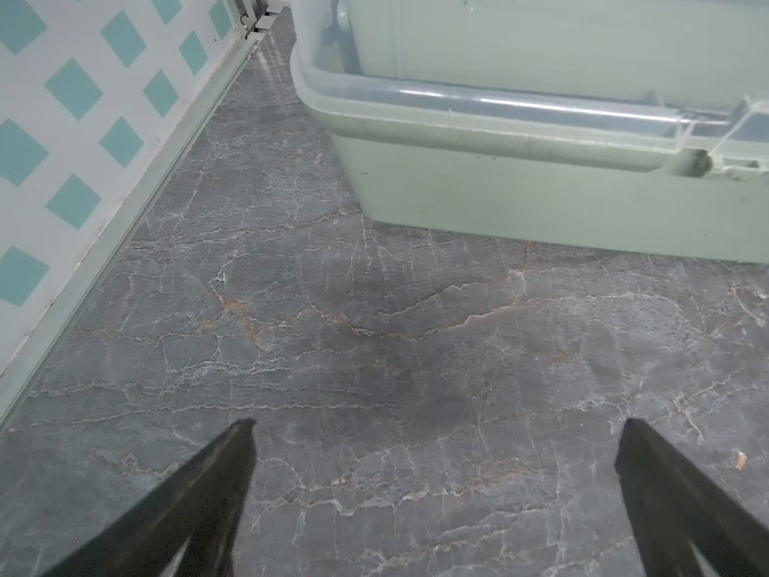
Q: Check the wrist cam and decide if the hand goes up or down to aim at the grey-green case located at <588, 199>. Format: JSON
A: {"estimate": "up"}
Q: Tell me the along-axis distance from the gripper's tips to the grey-green case located at <588, 199>. [cm] Format: JSON
A: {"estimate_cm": 11.8}
Q: Determine if the grey-green case located at <588, 199> is positioned left of the end effector. Format: JSON
A: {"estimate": false}
